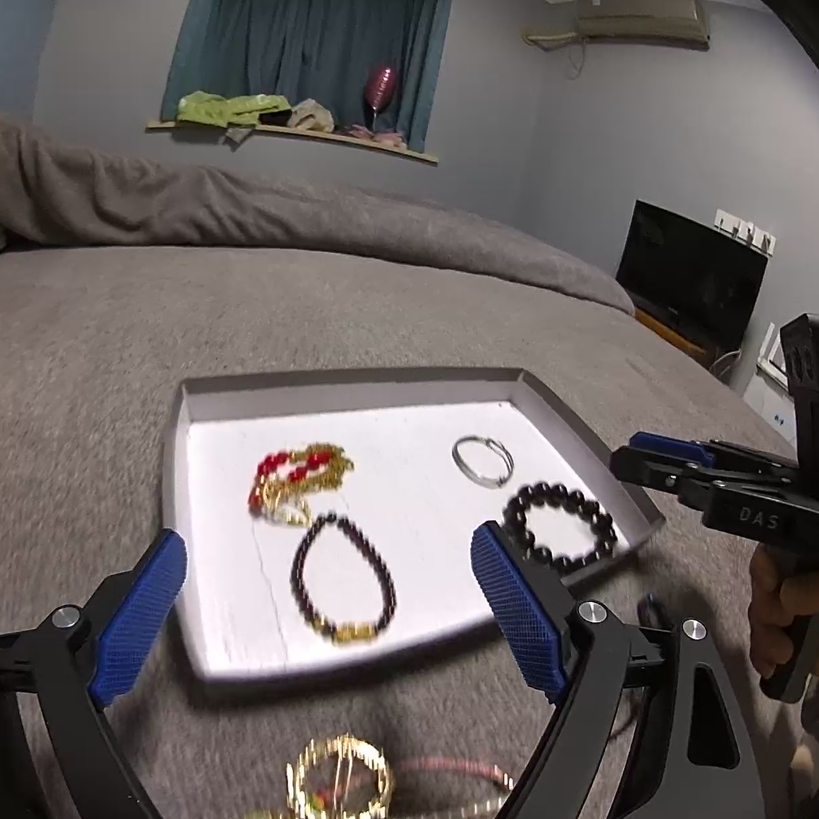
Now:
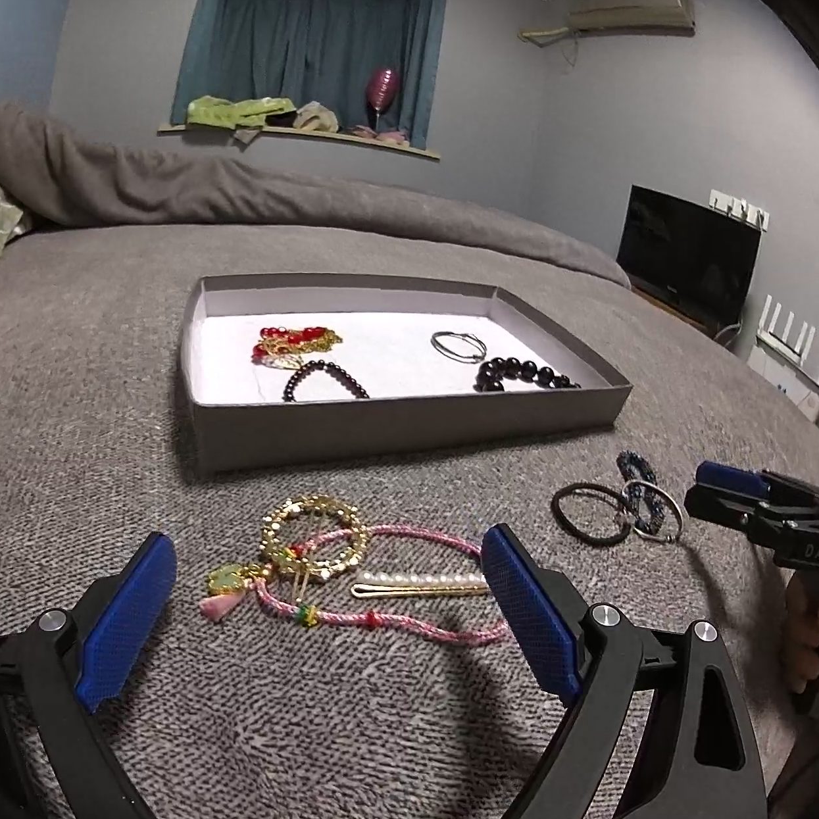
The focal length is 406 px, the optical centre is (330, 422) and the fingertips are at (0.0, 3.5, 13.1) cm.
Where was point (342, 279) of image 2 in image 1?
[348, 375]
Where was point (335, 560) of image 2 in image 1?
[362, 809]
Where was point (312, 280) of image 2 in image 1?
[314, 378]
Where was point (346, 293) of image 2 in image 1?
[354, 390]
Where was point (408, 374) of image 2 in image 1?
[429, 521]
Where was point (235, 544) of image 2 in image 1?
[261, 788]
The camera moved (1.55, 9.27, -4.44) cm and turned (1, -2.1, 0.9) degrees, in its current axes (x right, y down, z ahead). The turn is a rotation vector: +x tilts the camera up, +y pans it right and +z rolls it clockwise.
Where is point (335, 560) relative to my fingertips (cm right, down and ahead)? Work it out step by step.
Match in image 1: (362, 809)
Lens distortion: too large to triangulate
Estimated depth ≈ 13.9 cm
Right of the camera ≈ 0.2 cm
Down from the camera ≈ 4.9 cm
From the fingertips = (right, down, depth) − fingertips = (0.2, 4.9, 13.9) − (0.0, 3.5, 13.1) = (0.2, 1.4, 0.8) cm
If I closed now, would that point be between the fingertips? maybe
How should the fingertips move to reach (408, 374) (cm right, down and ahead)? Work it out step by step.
Match in image 1: (429, 521)
Lens distortion: small
Corrected for the turn = (429, 521) rotated by (-1, 2.1, -0.9) degrees = (447, 528)
Shift in y = 528 − 374 = 154 px
Pixels from centre = 528 − 422 = 106 px
Depth = (focal length × move down − pixels from centre × move ahead) ÷ shift = (406 × 9.27 − 106 × (-4.44)) ÷ 154 = (3763.62 − (-470.64)) ÷ 154 = 4234.26 ÷ 154 = 27.5 cm
Right of the camera = (x − centre x) × depth ÷ focal length = (408 − 330) × 27.5 ÷ 406 = 5.3 cm
Down from the camera = (y − centre y) × depth ÷ focal length = (374 − 422) × 27.5 ÷ 406 = -3.3 cm
From the fingertips = (right, down, depth) − fingertips = (5.3, -3.3, 27.5) − (0.0, 3.5, 13.1) = (5.3, -6.8, 14.4) cm
If I closed now, would that point be between the fingertips? no
